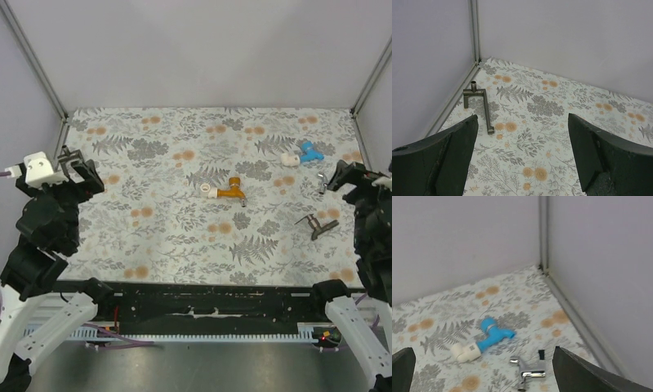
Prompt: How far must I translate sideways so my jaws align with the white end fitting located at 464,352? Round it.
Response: left: 2 inches

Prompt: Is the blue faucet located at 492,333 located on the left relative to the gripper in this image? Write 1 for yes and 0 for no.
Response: 0

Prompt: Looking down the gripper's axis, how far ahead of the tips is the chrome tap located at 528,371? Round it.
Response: approximately 7 inches

